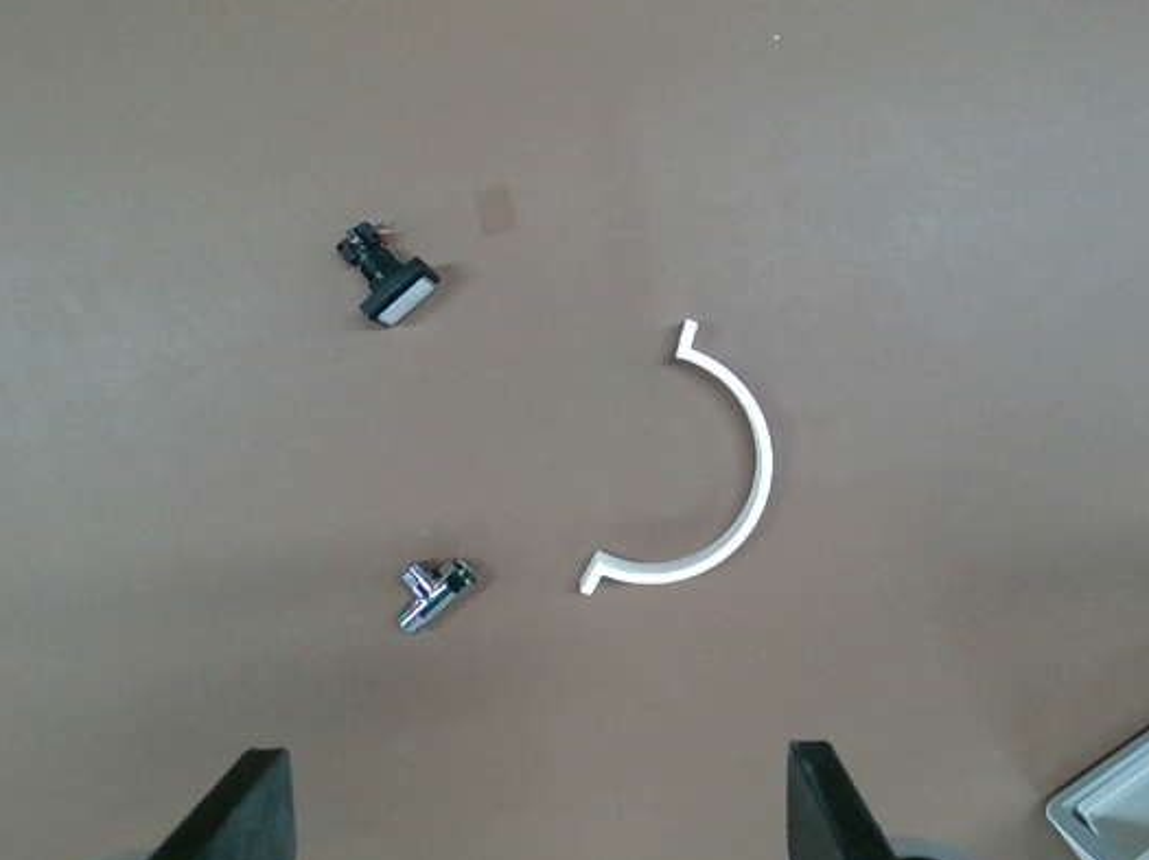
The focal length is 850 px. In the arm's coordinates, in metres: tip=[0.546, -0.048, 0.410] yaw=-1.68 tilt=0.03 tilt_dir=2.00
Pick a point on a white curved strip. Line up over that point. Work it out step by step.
White curved strip: pixel (631, 572)
Where the gripper would land: (597, 475)
Offset right in the image ≈ 0.022 m
Offset up in the image ≈ -0.063 m
Image right, in the arm's axes = (cos(yaw), sin(yaw)) = (cos(-1.68), sin(-1.68)) = (-0.109, -0.994)
Image up, in the arm's axes = (-sin(yaw), cos(yaw)) = (0.994, -0.109)
Move = offset right * image right + offset up * image up = 0.022 * (-0.109, -0.994) + (-0.063) * (0.994, -0.109) = (-0.065, -0.015) m
Target = tip + move = (0.546, -0.048) + (-0.065, -0.015) = (0.481, -0.063) m
Distance to move = sqrt((-0.065)^2 + (-0.015)^2) = 0.067 m
Lined up already (within 0.02 m)? 0.067 >= 0.02, so no
